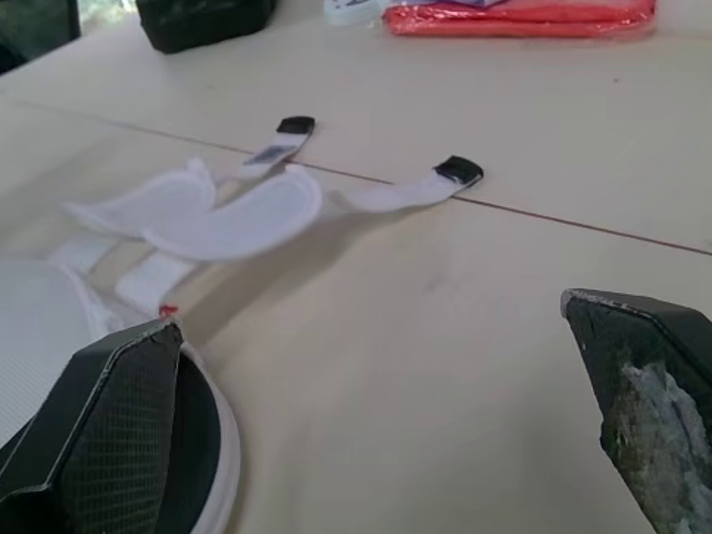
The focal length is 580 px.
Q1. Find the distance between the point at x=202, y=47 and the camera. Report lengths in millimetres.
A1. I'd estimate 582 mm.

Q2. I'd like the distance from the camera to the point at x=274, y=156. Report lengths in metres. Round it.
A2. About 0.35 m from the camera.

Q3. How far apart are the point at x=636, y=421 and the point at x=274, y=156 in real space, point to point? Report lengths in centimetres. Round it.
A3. approx 30 cm

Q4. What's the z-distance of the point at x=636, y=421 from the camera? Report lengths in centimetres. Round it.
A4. Roughly 8 cm.

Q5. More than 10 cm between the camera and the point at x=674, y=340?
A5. No

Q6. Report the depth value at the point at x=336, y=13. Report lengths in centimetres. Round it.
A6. It's about 54 cm away.

